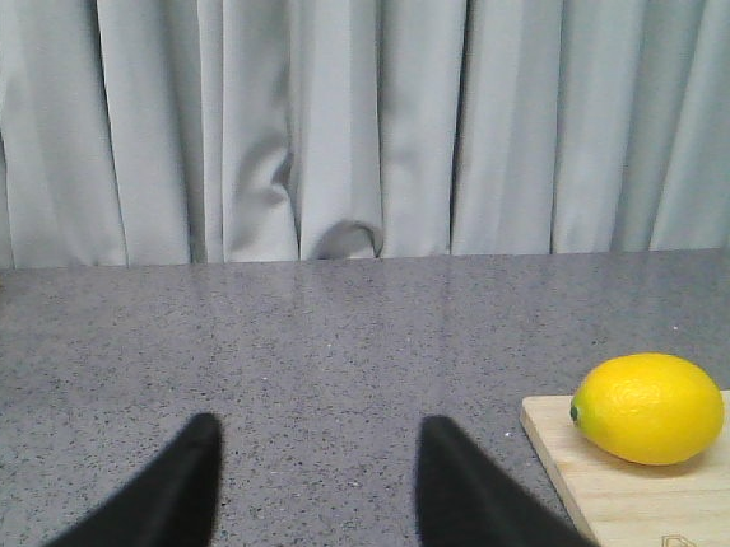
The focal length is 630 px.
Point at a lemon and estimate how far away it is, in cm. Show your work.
Location: (652, 407)
Edges: (647, 353), (647, 464)
Apparent span = 464 - 353 = 111 px
True span ≈ 6.6 cm
Distance = focal length * true span / apparent span = 630 * 6.6 / 111 = 37.5 cm
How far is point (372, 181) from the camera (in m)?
0.71
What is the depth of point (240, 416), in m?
0.47
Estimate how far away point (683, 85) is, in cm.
68.0
